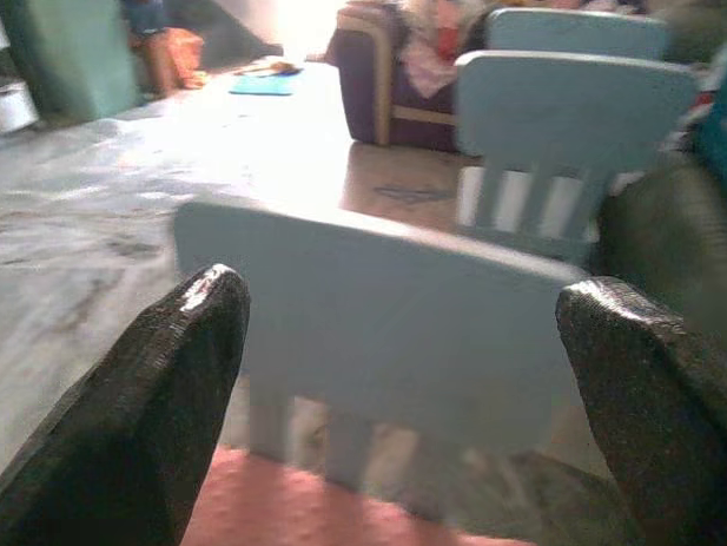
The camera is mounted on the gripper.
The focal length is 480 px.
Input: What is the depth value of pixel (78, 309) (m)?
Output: 1.232 m
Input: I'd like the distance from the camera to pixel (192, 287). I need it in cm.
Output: 8.7 cm
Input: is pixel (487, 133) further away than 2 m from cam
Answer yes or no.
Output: no
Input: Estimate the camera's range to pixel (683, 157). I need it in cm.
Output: 95.0 cm
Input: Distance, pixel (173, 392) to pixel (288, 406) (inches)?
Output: 18.3 in
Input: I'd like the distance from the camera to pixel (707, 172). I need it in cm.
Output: 88.0 cm
